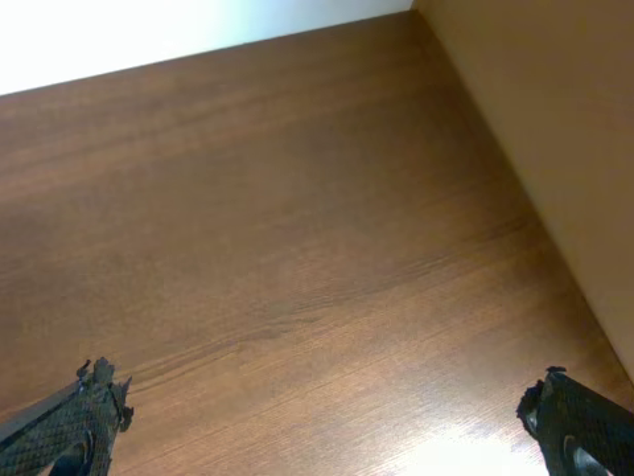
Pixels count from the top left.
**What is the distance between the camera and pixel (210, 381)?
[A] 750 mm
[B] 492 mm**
B

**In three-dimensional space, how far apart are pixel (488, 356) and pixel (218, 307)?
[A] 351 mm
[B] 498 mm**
A

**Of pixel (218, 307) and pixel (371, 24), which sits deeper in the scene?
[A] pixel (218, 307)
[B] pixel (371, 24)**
B

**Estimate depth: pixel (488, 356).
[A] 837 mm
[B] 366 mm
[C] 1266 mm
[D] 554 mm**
D

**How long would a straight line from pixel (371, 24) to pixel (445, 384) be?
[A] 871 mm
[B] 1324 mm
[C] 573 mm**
C

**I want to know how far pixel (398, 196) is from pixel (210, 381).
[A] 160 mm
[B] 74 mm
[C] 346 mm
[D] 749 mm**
C

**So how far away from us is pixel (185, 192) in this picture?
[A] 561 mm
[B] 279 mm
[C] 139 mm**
A

